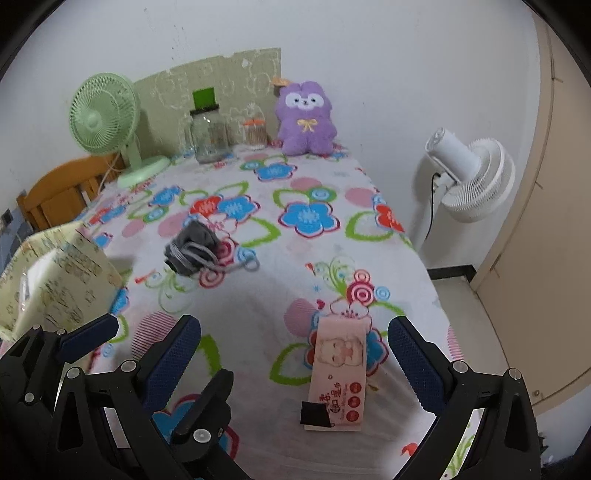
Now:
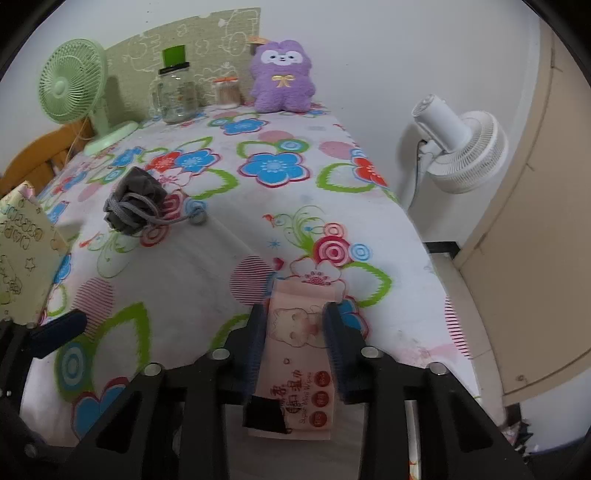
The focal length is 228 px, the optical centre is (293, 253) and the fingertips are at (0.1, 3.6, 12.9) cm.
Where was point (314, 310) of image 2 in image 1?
[349, 338]
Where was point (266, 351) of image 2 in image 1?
[315, 370]
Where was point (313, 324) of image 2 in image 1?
[349, 348]
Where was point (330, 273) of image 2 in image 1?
[359, 311]
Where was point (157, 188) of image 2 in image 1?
[214, 239]
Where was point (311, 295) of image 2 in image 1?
[346, 328]
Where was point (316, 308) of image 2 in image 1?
[350, 337]
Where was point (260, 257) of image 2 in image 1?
[306, 299]
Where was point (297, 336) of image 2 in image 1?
[337, 358]
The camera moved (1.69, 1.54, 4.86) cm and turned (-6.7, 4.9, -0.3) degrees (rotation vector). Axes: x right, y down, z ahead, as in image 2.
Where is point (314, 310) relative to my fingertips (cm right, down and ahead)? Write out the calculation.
Match in image 1: (349, 338)
Lens distortion: too large to triangulate
Depth ~ 12.5 cm
Right of the camera = (x - centre x) * depth / focal length = (314 - 293) * 12.5 / 228 = 1.2 cm
Down from the camera = (y - centre y) * depth / focal length = (310 - 253) * 12.5 / 228 = 3.1 cm
From the fingertips = (right, down, depth) - fingertips = (1.2, 3.1, 12.5) - (0.1, 3.6, 12.9) = (1.1, -0.5, -0.4) cm
Between the fingers? yes
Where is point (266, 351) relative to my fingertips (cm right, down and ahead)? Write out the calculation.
Match in image 1: (315, 370)
Lens distortion: too large to triangulate
Depth ~ 10.9 cm
Right of the camera ~ -1.4 cm
Down from the camera ~ 5.1 cm
From the fingertips = (right, down, depth) - fingertips = (-1.4, 5.1, 10.9) - (0.1, 3.6, 12.9) = (-1.5, 1.5, -2.0) cm
Between the fingers? yes
